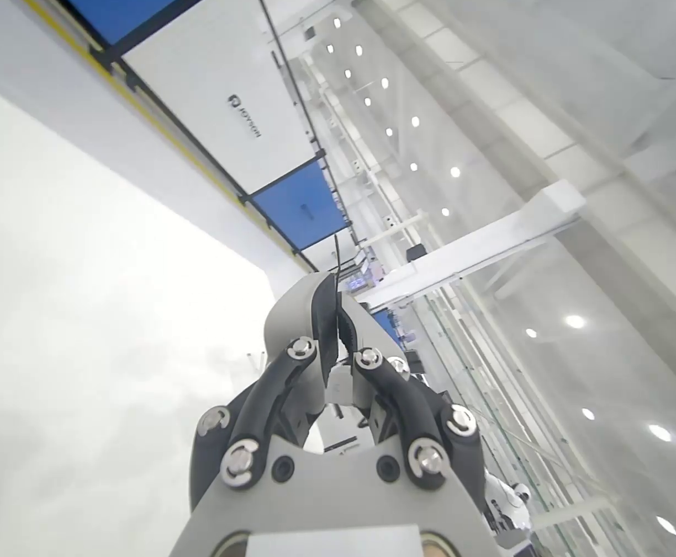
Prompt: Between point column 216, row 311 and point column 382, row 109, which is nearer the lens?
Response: Point column 216, row 311

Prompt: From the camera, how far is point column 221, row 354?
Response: 0.49 metres

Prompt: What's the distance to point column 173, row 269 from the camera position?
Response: 0.47 metres

